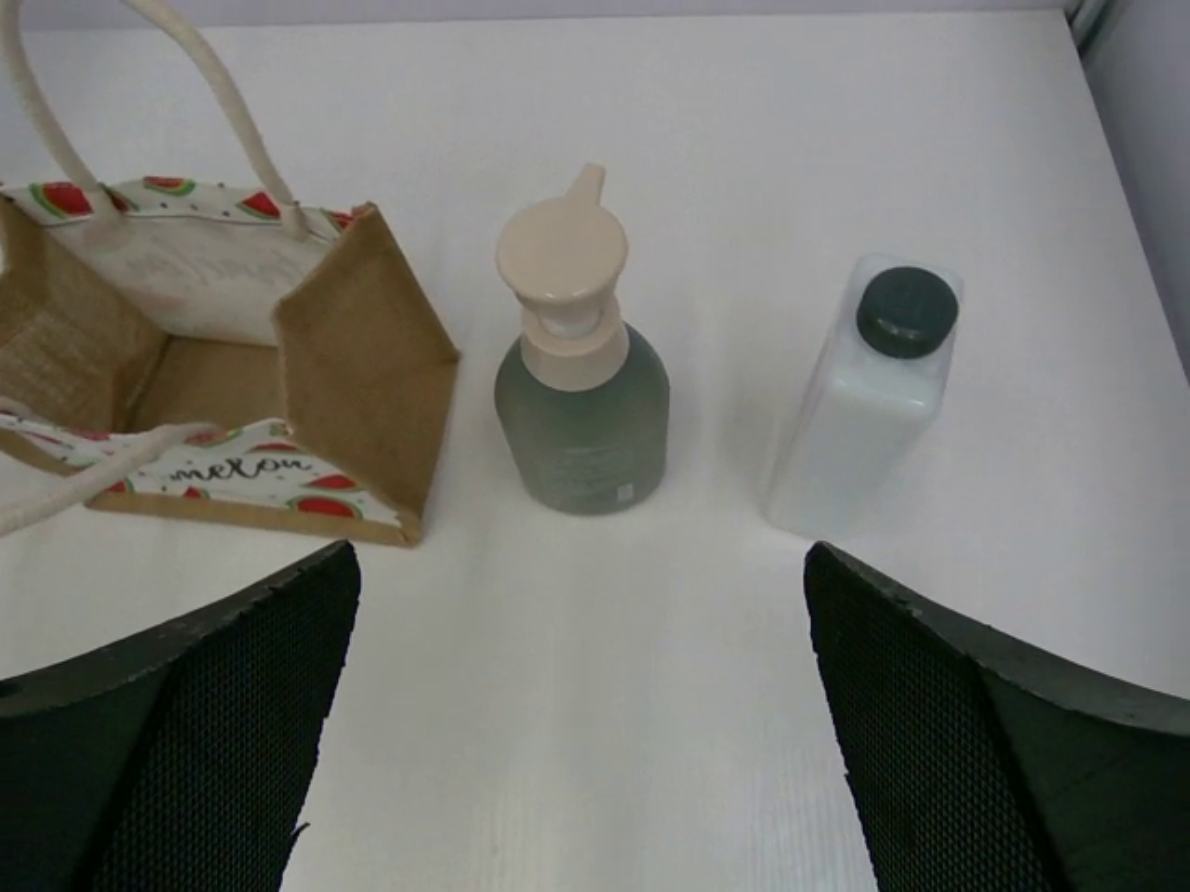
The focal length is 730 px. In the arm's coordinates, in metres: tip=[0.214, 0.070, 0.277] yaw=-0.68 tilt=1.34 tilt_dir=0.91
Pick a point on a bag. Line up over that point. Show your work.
Bag: at (225, 354)
Spot straight below the gripper: (618, 718)
Error right in the picture: about -0.264 m
Error up in the picture: about 0.236 m
Picture right, in the arm's axes = (cos(yaw), sin(yaw)) = (cos(-0.68), sin(-0.68)) = (0.778, -0.629)
Picture up, in the arm's axes = (-sin(yaw), cos(yaw)) = (0.629, 0.778)
Move = error right * picture right + error up * picture up = -0.264 * (0.778, -0.629) + 0.236 * (0.629, 0.778) = (-0.057, 0.350) m
Target = tip + move = (0.214, 0.070) + (-0.057, 0.350) = (0.157, 0.420) m
Length of the move = sqrt((-0.057)^2 + 0.350^2) = 0.355 m
Lined up before moving (within 0.02 m)? 0.355 >= 0.02, so no
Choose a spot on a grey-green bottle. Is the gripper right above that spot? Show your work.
Grey-green bottle: at (581, 381)
Spot straight below the gripper: (618, 718)
Error right in the picture: about -0.010 m
Error up in the picture: about 0.118 m
Picture right, in the arm's axes = (cos(yaw), sin(yaw)) = (cos(-0.68), sin(-0.68)) = (0.778, -0.629)
Picture up, in the arm's axes = (-sin(yaw), cos(yaw)) = (0.629, 0.778)
Move = error right * picture right + error up * picture up = -0.010 * (0.778, -0.629) + 0.118 * (0.629, 0.778) = (0.066, 0.098) m
Target = tip + move = (0.214, 0.070) + (0.066, 0.098) = (0.280, 0.168) m
Length of the move = sqrt(0.066^2 + 0.098^2) = 0.118 m
Lined up (within 0.02 m)? 0.118 >= 0.02, so no
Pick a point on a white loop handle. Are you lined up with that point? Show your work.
White loop handle: at (263, 162)
Spot straight below the gripper: (618, 718)
Error right in the picture: about -0.153 m
Error up in the picture: about 0.220 m
Picture right, in the arm's axes = (cos(yaw), sin(yaw)) = (cos(-0.68), sin(-0.68)) = (0.778, -0.629)
Picture up, in the arm's axes = (-sin(yaw), cos(yaw)) = (0.629, 0.778)
Move = error right * picture right + error up * picture up = -0.153 * (0.778, -0.629) + 0.220 * (0.629, 0.778) = (0.019, 0.267) m
Target = tip + move = (0.214, 0.070) + (0.019, 0.267) = (0.233, 0.337) m
Length of the move = sqrt(0.019^2 + 0.267^2) = 0.268 m
Lined up (within 0.02 m)? 0.268 >= 0.02, so no
